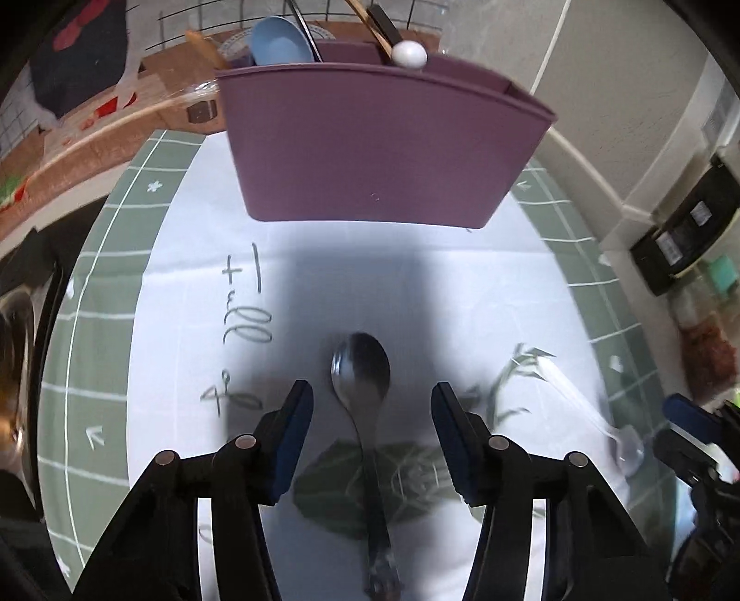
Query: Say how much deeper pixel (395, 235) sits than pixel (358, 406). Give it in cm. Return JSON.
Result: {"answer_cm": 5.5}
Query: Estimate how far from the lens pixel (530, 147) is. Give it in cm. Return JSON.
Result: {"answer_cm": 13.0}
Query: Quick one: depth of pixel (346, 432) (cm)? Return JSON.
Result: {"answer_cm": 12.2}
